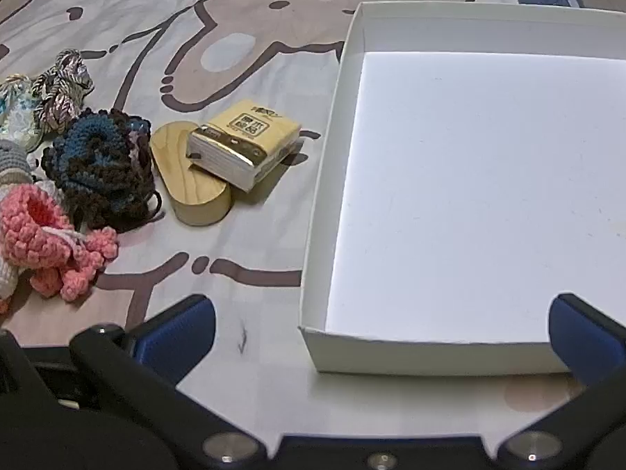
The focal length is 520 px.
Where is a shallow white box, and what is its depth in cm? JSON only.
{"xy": [508, 156], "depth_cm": 36.1}
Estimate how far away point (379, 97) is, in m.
0.41
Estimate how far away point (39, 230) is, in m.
0.25
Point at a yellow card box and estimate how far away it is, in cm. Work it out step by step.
Location: (249, 138)
Opposite edges: (206, 123), (279, 161)
Size in pixels = √((279 - 206)² + (161 - 123)²) = 82 px
Physical size ≈ 5.6 cm
Depth = focal length × physical size / size in pixels = 520 × 5.6 / 82 = 35.5 cm
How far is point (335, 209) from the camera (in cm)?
31.9
